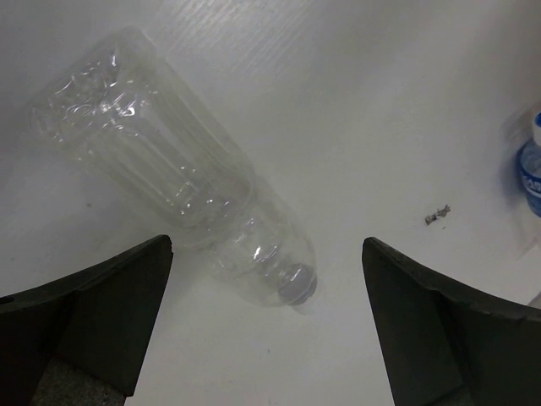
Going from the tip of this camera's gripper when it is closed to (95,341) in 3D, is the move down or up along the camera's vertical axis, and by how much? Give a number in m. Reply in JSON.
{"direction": "down", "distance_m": 0.019}

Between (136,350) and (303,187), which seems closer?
(136,350)

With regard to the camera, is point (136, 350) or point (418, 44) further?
point (418, 44)

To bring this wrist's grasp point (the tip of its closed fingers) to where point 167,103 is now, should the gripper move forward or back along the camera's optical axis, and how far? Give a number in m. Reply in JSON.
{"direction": "forward", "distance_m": 0.035}

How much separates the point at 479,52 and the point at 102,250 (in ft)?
0.99

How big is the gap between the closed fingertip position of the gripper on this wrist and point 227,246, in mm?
99

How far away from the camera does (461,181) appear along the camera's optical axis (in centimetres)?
30.7

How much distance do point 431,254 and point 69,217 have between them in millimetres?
320

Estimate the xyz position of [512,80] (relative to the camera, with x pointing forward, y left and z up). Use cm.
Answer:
(27.4, -19.6, 10.0)

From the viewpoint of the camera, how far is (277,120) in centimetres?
21.3

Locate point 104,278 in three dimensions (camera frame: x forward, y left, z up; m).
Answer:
(0.094, 0.050, -0.022)

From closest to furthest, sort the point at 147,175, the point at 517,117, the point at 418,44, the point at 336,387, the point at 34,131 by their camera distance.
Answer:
the point at 34,131 < the point at 147,175 < the point at 418,44 < the point at 517,117 < the point at 336,387

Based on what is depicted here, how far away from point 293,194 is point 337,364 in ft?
0.75

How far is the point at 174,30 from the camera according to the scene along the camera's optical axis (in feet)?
0.56

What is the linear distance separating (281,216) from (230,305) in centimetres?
8.7

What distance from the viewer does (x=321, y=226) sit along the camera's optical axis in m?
0.27

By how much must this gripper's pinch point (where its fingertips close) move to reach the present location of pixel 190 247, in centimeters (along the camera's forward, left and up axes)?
(8.1, 5.5, -1.3)

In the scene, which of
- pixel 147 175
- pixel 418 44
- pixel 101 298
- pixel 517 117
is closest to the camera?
pixel 101 298

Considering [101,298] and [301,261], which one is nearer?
[101,298]

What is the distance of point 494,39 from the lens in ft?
0.81

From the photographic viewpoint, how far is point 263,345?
1.003ft

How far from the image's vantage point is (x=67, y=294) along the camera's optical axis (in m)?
0.08

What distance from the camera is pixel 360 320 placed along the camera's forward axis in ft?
1.13

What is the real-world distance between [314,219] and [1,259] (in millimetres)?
202

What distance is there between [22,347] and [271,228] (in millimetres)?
190

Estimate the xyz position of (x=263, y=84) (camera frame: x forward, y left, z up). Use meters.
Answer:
(0.199, 0.009, 0.070)

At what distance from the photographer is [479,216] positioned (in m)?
0.34
